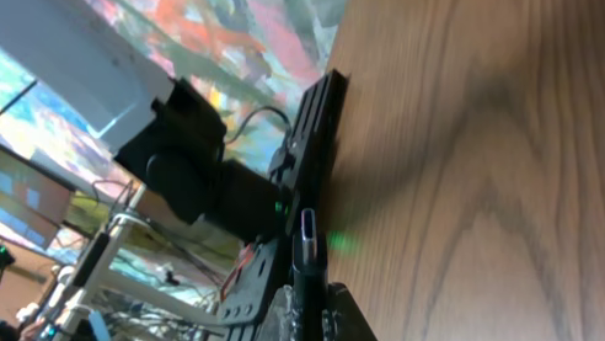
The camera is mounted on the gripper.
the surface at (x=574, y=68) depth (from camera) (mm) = 218
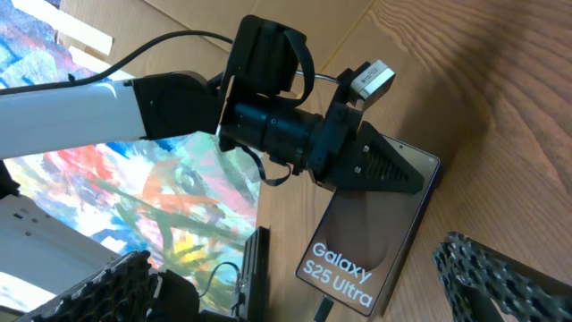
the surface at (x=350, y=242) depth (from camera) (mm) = 269
